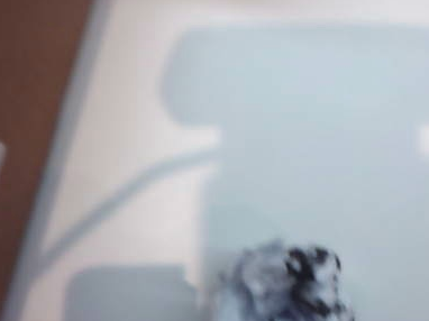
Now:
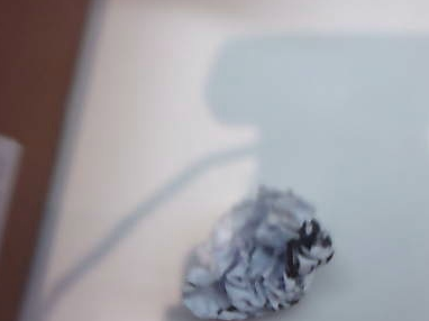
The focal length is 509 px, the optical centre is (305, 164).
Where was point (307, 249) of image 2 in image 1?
moved
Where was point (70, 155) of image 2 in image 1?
[73, 166]
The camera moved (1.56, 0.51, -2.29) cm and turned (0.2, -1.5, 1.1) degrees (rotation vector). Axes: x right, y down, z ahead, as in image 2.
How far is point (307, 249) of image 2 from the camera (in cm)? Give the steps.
Match in image 1: it moved, so can't triangulate
Estimated depth ≈ 14.2 cm
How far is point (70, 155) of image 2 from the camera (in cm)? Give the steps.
Match in image 1: (73, 166)
Lens distortion: small
Without the rotation = (73, 166) rotated by (-0.2, 1.5, -1.1) degrees = (89, 172)
Parallax in x = 89 - 70 = 19 px
Pixels from centre = 89 - 305 = -216 px
Depth = (focal length · move right - pixels from centre · move ahead) / parallax = (509 · 1.56 - (-216) · (-2.29)) / 19 = (794.04 - 494.64) / 19 = 299.4 / 19 = 15.8 cm
